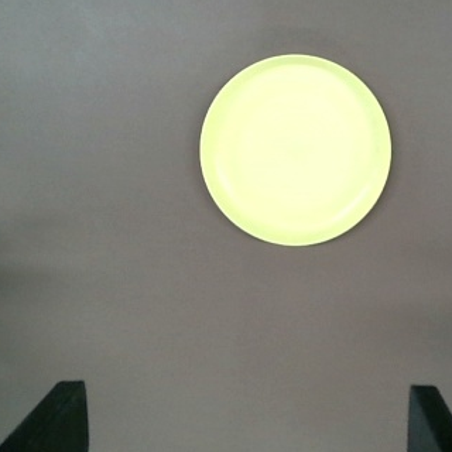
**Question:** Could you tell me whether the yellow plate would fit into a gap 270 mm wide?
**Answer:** Yes

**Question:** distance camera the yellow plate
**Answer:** 543 mm

